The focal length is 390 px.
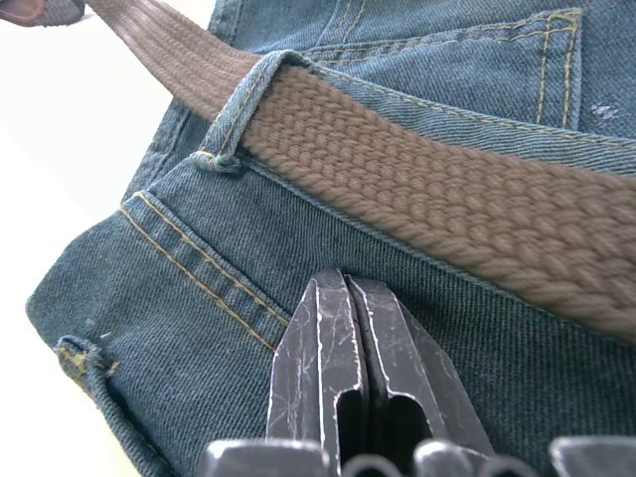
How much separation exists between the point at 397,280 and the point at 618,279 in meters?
0.042

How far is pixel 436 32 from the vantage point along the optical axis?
126 mm

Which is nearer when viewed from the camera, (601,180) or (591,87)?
(601,180)

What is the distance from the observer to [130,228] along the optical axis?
0.115 metres

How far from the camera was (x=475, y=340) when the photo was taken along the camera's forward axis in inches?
3.24

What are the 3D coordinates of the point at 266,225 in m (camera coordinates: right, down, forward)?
(-0.014, -0.003, 0.109)

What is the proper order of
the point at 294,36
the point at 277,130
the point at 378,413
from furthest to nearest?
1. the point at 294,36
2. the point at 277,130
3. the point at 378,413

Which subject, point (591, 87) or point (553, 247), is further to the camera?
point (591, 87)

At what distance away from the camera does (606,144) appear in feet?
0.284

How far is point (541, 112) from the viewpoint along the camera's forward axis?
9.9 centimetres

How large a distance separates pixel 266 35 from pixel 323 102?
0.300 ft

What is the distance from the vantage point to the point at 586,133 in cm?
9.0

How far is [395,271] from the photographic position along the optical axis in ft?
0.301

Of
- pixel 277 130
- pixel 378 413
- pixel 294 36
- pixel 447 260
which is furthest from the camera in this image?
pixel 294 36

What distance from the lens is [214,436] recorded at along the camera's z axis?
8.5 cm

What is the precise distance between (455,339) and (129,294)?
3.36 inches

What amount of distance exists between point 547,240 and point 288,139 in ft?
0.224

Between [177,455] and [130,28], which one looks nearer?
[177,455]

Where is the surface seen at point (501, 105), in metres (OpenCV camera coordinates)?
(0.048, -0.035, 0.103)

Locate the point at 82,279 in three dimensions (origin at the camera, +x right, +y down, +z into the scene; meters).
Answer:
(-0.068, 0.012, 0.112)

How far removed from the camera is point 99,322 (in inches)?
4.15

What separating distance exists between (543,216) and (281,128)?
0.069m
